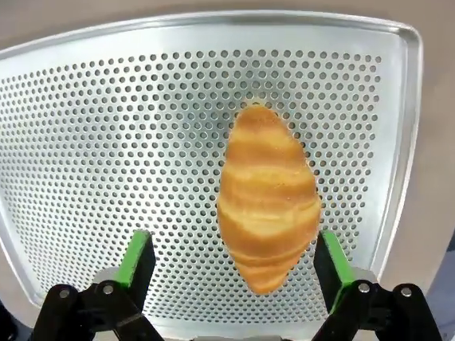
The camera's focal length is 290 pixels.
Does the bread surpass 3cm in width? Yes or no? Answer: yes
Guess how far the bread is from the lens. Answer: 16.7cm
